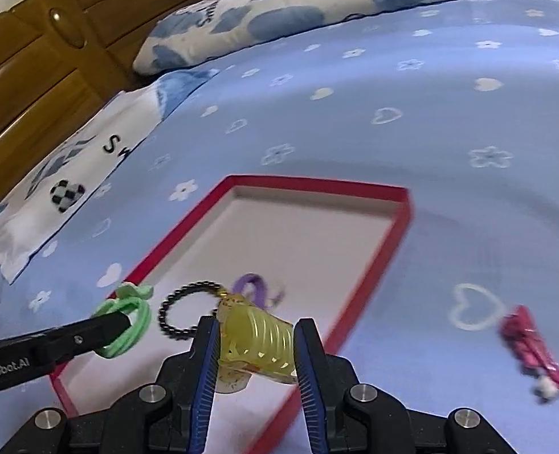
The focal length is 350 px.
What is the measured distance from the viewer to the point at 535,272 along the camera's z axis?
189mm

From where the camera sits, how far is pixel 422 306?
213mm

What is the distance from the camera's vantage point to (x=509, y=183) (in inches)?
9.74

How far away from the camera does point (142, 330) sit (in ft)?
0.660

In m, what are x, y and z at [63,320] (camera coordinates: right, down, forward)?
(-0.256, 0.112, 0.349)

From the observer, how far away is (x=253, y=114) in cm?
55.0

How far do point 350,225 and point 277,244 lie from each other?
2.65 inches

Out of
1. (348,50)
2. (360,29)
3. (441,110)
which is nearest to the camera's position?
(441,110)

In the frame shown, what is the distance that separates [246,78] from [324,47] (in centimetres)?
18.2

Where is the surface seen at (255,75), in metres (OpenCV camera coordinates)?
(-0.047, -0.326, 0.703)

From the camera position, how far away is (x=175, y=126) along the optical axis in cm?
68.3

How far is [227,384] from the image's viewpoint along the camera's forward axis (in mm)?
133

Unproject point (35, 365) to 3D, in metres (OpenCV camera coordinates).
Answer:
(-0.112, 0.065, 0.124)

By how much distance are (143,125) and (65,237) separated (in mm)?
328

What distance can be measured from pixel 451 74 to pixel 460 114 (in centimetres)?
11.2

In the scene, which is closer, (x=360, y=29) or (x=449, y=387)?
(x=449, y=387)

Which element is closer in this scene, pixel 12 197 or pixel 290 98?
pixel 290 98

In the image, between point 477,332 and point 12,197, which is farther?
point 12,197

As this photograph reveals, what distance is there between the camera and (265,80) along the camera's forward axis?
0.655 meters

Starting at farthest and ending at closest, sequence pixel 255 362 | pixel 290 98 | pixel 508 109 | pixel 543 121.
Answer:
pixel 290 98 → pixel 508 109 → pixel 543 121 → pixel 255 362

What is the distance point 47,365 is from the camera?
13.1cm

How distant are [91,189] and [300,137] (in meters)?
0.456

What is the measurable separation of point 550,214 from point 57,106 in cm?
119.2
